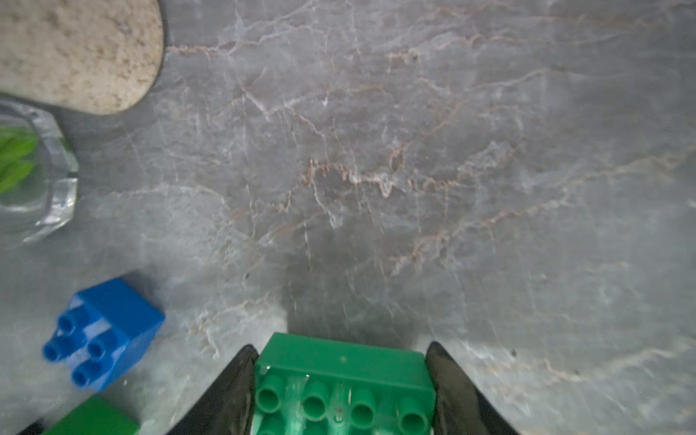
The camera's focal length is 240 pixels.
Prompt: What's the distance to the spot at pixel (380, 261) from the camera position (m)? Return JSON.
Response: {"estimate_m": 0.106}

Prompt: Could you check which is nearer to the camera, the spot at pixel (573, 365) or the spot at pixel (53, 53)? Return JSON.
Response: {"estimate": "spot at pixel (53, 53)"}

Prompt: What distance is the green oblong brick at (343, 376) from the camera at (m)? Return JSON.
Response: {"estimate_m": 0.083}

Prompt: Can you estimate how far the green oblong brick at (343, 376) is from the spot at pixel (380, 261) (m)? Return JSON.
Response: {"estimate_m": 0.043}

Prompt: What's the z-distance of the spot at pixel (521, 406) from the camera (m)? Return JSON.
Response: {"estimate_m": 0.106}

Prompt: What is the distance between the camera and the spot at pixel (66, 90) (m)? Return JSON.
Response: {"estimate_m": 0.088}

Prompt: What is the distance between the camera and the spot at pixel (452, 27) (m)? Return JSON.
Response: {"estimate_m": 0.092}

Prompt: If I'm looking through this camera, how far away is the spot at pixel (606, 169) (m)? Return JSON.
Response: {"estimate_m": 0.091}

